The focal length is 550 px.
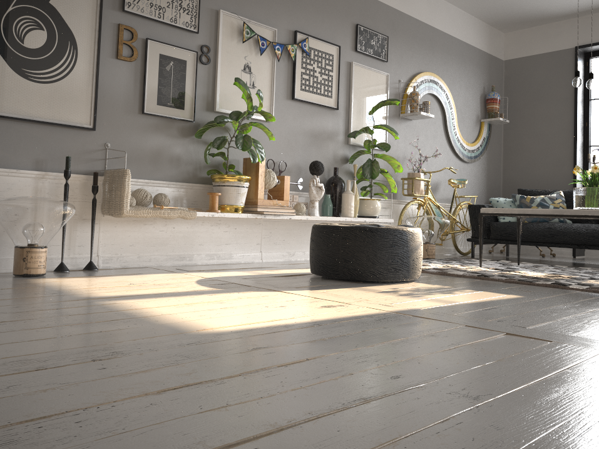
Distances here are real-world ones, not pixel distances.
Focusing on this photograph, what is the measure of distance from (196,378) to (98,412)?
0.27 metres

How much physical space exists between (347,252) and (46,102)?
6.67 feet

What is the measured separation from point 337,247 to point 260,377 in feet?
6.74

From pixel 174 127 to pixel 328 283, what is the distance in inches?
65.3

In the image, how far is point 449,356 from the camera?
160 centimetres

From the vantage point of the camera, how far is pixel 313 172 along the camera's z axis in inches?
186

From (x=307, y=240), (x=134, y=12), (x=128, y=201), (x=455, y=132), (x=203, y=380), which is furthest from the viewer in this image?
(x=455, y=132)

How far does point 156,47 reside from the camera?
3.81 m

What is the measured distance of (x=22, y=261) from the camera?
9.87ft

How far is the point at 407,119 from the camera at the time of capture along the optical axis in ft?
19.5

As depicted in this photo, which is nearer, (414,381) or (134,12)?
(414,381)

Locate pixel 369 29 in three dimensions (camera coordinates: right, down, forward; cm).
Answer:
(70, -194, 540)

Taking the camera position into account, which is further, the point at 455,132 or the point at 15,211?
the point at 455,132

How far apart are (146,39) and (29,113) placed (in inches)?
37.8

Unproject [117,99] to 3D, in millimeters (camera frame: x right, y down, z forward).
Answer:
(-1211, -833, 3659)

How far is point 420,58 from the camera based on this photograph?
19.9 feet

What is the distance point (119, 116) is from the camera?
367 centimetres

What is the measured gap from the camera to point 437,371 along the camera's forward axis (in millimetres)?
1446

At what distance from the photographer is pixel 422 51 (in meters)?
6.10

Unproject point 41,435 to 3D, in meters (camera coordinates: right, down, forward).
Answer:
(-0.43, 0.35, 0.96)

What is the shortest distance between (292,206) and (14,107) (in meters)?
2.24

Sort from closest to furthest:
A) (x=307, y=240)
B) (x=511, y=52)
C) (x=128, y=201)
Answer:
(x=128, y=201), (x=307, y=240), (x=511, y=52)
